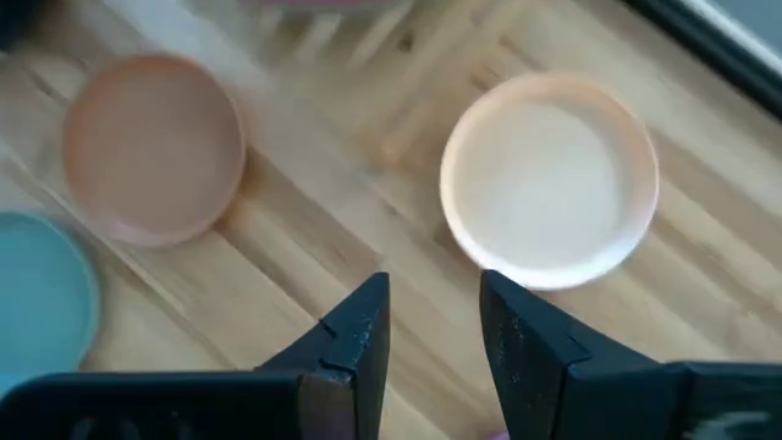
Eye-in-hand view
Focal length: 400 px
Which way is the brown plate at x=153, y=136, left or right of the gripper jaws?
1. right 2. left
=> 2.
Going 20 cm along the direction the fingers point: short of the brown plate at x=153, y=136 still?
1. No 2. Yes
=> 2.
